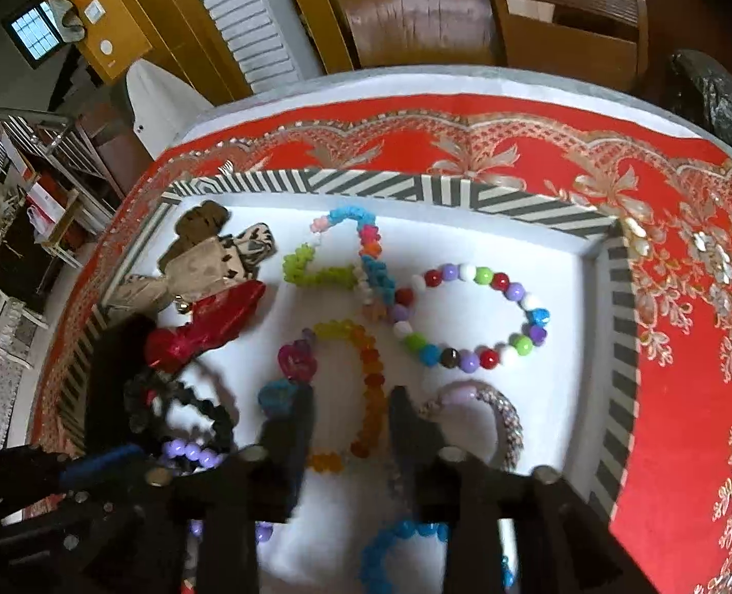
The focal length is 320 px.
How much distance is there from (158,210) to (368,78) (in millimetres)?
279

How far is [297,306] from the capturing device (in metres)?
0.174

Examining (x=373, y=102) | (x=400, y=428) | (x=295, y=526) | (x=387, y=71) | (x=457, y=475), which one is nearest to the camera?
(x=457, y=475)

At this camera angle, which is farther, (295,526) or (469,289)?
(469,289)

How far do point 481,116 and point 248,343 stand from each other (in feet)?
0.857

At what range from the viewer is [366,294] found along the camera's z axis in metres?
0.158

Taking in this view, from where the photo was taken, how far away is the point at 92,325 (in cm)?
18.0

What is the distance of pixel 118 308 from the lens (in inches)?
7.05

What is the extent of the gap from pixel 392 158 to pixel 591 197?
0.495 feet

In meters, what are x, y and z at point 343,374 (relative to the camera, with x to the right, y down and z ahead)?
(-0.011, 0.038, 0.149)

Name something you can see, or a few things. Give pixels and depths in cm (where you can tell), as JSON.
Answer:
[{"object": "purple bracelet", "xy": [193, 450]}, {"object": "striped-rim white tray", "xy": [465, 191], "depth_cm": 15.0}, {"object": "orange-yellow bracelet", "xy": [372, 373]}]

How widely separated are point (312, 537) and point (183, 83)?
3.121 ft

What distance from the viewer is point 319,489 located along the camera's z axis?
4.88 inches

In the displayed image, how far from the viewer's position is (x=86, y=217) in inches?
70.58

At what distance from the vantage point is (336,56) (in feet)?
2.294

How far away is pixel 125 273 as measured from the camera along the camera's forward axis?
0.205 meters

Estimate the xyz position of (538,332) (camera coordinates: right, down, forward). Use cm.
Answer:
(8.1, 1.6, 13.0)
